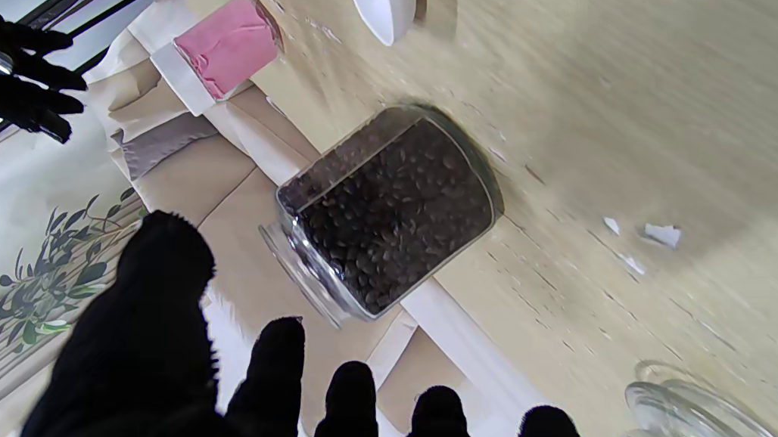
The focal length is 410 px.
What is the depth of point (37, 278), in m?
0.730
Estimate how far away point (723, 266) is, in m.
0.163
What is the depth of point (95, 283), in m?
0.683
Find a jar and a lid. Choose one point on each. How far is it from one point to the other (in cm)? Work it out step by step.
Jar: at (389, 209), depth ≈ 25.4 cm
Lid: at (706, 436), depth ≈ 20.1 cm
Difference across the image ≈ 19.1 cm
Depth difference = 25.4 − 20.1 = 5.3 cm
Distance = √(difference across the image² + depth difference²) = √(19.1² + 5.3²) = 19.8 cm
